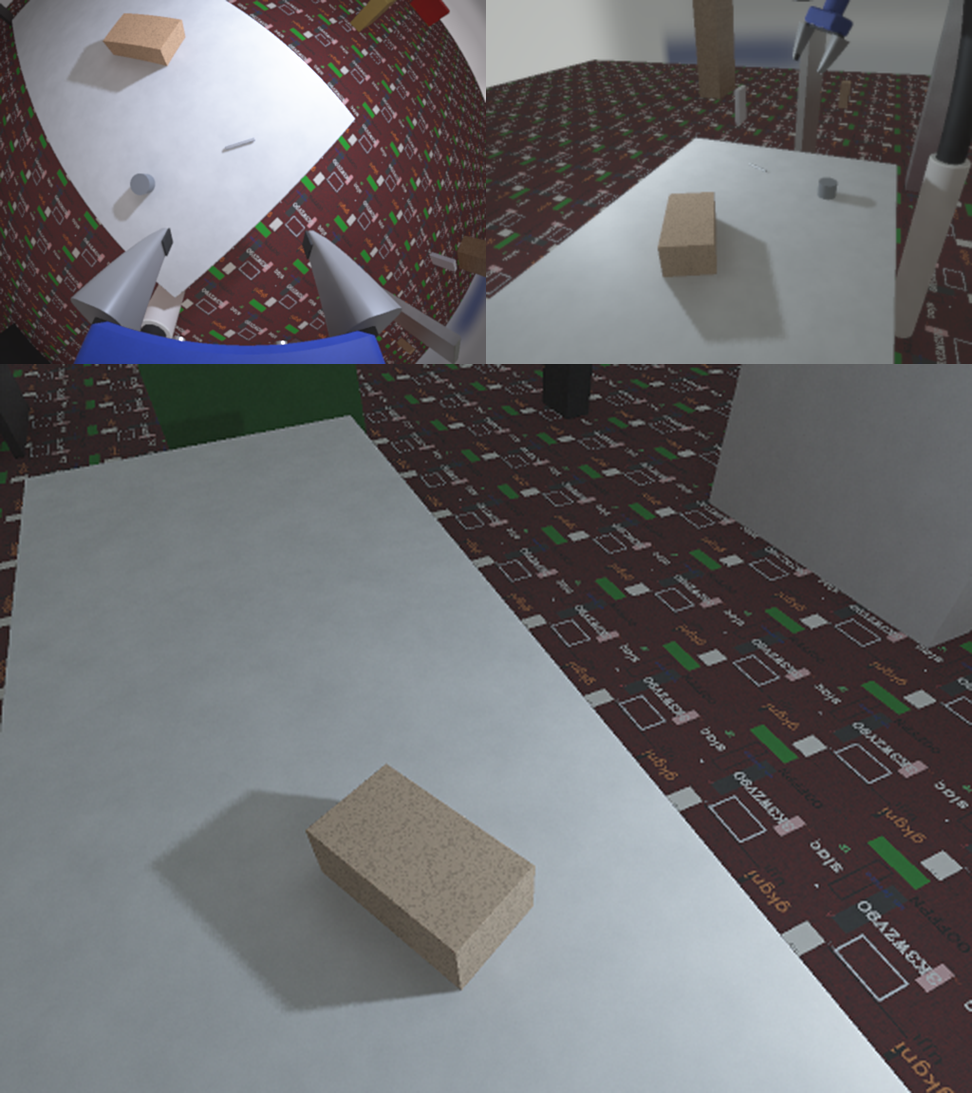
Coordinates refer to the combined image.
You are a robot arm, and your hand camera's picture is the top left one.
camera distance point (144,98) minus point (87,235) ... -54cm.
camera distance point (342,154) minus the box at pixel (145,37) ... 77cm.
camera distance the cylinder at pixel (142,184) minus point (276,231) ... -69cm.
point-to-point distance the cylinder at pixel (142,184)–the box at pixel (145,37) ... 30cm.
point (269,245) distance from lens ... 102cm.
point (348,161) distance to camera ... 107cm.
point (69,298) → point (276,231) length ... 154cm.
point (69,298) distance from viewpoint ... 87cm.
